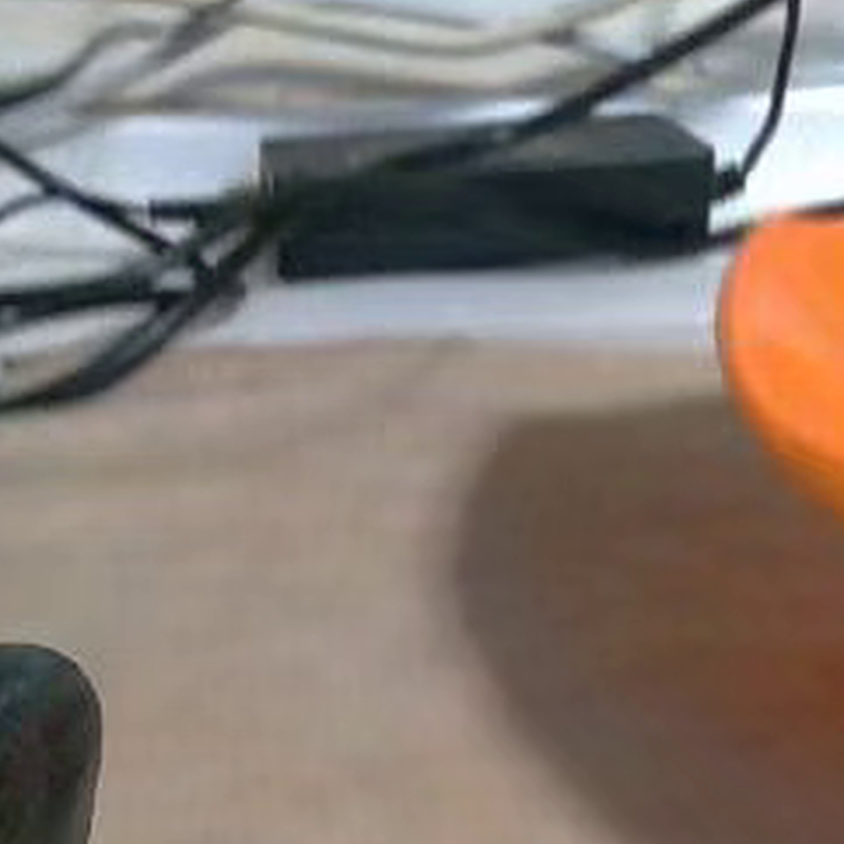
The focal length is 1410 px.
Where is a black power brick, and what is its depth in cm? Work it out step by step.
Pixel: (607, 183)
Endpoints: (287, 209), (717, 181)
Size in the image = √((717 − 287)² + (209 − 181)²) = 431 px
Actual size ≈ 13.1 cm
Distance = focal length × actual size / size in the image = 1410 × 13.1 / 431 = 42.9 cm
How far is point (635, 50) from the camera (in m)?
0.44
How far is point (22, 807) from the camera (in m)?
0.09
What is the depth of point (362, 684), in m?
0.23
